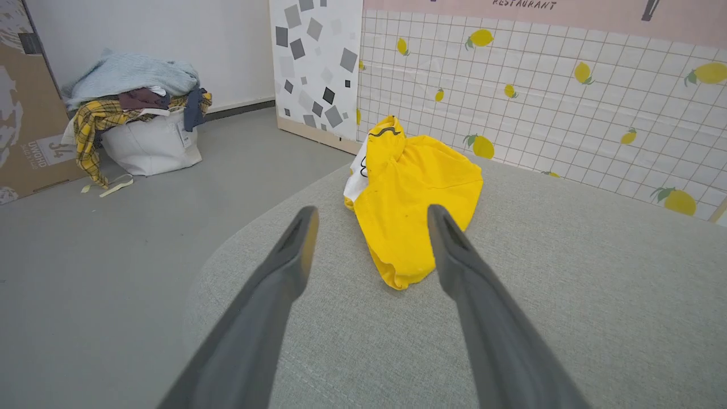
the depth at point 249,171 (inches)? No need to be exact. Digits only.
48
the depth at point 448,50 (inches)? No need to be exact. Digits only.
38
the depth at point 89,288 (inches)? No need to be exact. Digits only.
27
